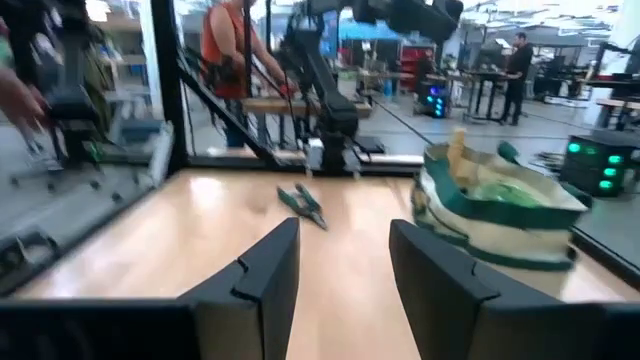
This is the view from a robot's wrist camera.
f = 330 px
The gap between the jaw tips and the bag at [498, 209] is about 7.9 inches.
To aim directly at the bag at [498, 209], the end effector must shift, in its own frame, down.
